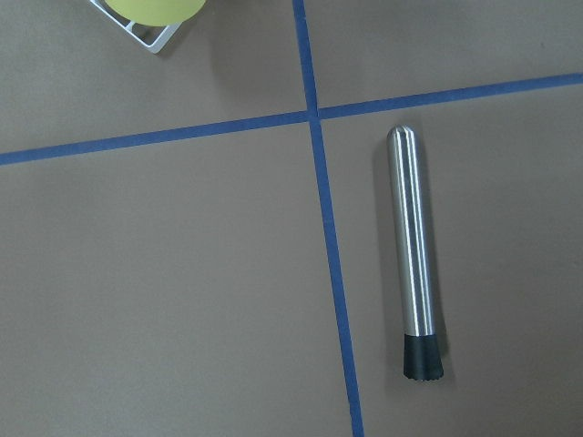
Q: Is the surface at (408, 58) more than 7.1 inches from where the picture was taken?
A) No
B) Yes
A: B) Yes
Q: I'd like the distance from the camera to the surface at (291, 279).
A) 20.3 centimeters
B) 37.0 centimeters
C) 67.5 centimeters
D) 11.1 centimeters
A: B) 37.0 centimeters
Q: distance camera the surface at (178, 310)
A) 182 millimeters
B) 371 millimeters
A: B) 371 millimeters
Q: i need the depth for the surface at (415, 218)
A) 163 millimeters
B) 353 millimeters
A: B) 353 millimeters
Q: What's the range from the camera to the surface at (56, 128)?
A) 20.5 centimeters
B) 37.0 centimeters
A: B) 37.0 centimeters
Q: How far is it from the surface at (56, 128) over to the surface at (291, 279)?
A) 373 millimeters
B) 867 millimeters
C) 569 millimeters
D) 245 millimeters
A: D) 245 millimeters
